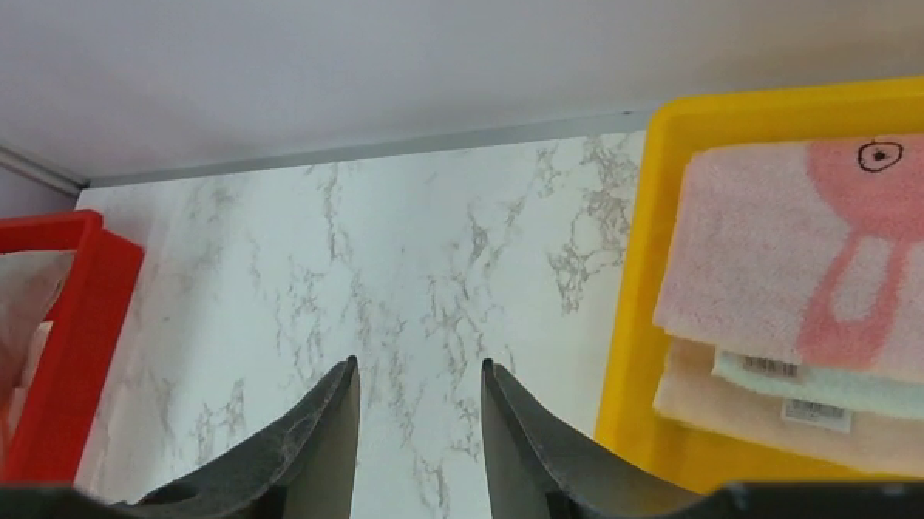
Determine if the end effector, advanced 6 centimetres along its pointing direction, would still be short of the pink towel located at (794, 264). Yes.
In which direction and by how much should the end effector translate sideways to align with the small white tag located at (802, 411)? About 19.0 centimetres right, I think.
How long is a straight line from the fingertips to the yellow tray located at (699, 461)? 26.0 centimetres in a straight line.
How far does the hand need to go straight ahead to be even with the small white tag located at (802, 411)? About 6.7 centimetres.
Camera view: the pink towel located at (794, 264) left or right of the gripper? The pink towel located at (794, 264)? right.
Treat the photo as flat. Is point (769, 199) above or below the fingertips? In the photo, point (769, 199) is above the fingertips.
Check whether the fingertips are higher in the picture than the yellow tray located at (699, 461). Yes.
